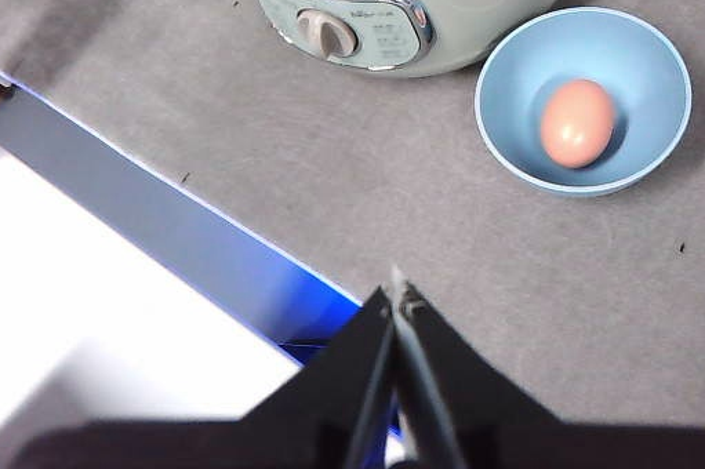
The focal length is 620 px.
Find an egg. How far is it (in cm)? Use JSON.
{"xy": [577, 123], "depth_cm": 37.4}
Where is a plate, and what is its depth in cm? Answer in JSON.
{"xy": [647, 73], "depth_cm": 38.3}
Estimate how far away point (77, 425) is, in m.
0.423
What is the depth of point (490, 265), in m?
0.393
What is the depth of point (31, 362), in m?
0.447
